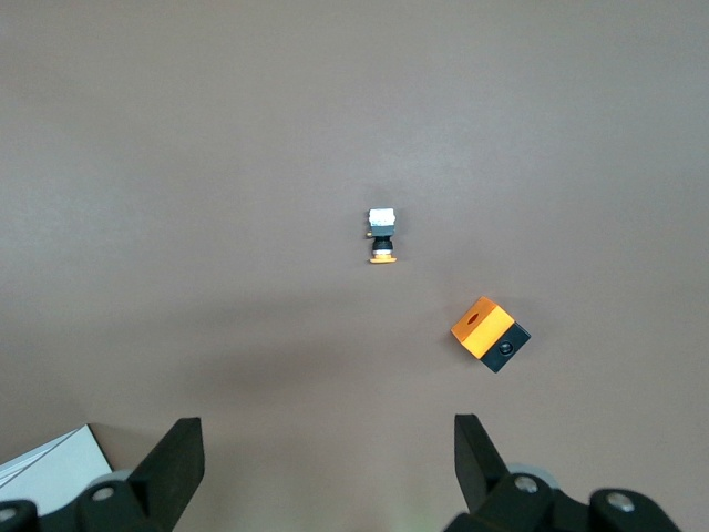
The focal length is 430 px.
viewer distance to the surface at column 233, row 132 = 61.6 cm
spatial distance the yellow-orange capped button near column 382, row 235 to the surface at column 233, row 132 = 26.2 cm
distance between the surface at column 388, row 426 and the surface at column 44, row 399 = 54.1 cm
the surface at column 374, row 205 to the surface at column 410, row 104 straight line = 15.0 cm
depth at the yellow-orange capped button near column 382, row 235 = 60.6 cm
distance the surface at column 546, row 18 to the surface at column 684, row 252 = 39.3 cm
sensor-to-surface at column 44, row 399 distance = 66.8 cm
the surface at column 374, row 205 observed depth = 62.5 cm
